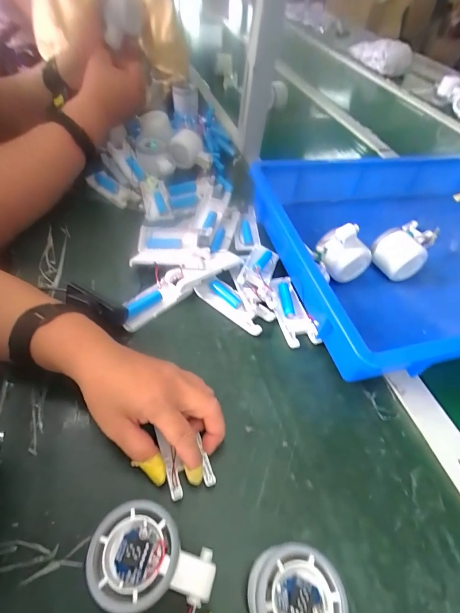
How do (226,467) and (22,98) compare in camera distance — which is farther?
(22,98)

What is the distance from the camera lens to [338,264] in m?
0.405

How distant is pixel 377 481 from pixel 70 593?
267 millimetres

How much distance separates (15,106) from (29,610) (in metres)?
0.759

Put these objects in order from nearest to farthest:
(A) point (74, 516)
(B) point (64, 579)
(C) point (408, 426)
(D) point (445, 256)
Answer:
1. (B) point (64, 579)
2. (A) point (74, 516)
3. (C) point (408, 426)
4. (D) point (445, 256)

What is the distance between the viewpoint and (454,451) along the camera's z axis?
316 millimetres

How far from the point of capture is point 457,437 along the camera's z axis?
32.2 centimetres

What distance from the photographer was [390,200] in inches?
22.95

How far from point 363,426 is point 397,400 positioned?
5.6 cm

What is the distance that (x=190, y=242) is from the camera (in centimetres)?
44.1

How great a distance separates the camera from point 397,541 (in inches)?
10.55

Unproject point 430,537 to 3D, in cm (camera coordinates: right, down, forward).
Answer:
(17.3, 20.0, 27.2)

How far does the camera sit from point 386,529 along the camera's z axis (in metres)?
0.273

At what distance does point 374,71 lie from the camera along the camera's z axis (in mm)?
1174

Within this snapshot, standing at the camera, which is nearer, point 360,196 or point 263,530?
point 263,530

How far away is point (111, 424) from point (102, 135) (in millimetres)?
572

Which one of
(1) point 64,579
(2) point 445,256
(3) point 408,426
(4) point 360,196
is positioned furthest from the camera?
(4) point 360,196

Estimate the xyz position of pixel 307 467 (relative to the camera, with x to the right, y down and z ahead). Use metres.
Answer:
(0.074, 0.154, 0.300)

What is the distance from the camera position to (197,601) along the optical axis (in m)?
0.212

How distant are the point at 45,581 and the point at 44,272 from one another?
324 millimetres

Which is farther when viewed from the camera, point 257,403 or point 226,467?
point 257,403

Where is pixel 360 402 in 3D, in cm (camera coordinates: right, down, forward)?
(14.2, 10.6, 34.5)

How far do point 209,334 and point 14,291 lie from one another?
8.33 inches
